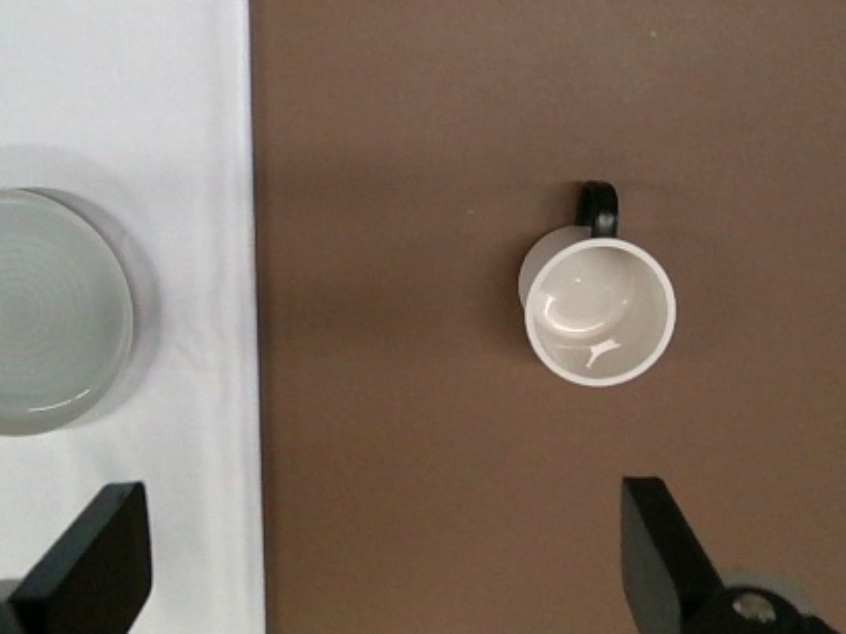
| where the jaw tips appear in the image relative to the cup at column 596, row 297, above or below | below |
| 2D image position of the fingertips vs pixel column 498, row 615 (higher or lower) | higher |
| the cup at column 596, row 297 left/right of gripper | right |
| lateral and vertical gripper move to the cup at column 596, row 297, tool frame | right by 0.13 meters, then down by 0.06 meters |
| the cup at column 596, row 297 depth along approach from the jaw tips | 0.41 meters |
